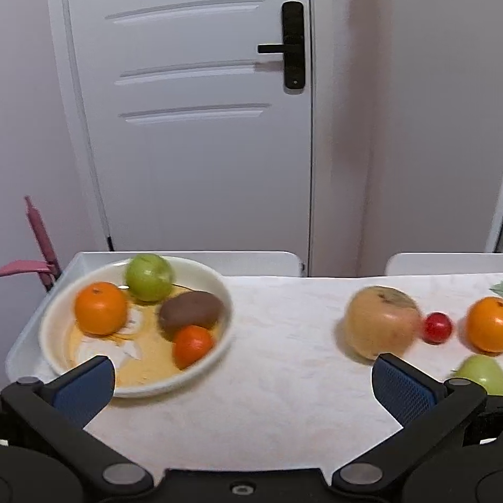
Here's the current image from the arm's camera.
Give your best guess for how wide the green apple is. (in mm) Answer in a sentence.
The real-world width of the green apple is close to 56 mm.
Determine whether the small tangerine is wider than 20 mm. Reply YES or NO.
YES
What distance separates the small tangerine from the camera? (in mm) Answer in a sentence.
The small tangerine appears at a camera distance of 342 mm.
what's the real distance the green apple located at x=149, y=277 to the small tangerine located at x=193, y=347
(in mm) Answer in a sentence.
The segment joining the green apple and the small tangerine has a length of 110 mm.
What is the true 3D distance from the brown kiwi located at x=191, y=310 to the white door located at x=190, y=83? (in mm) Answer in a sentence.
Measured in 3D, the distance from the brown kiwi to the white door is 994 mm.
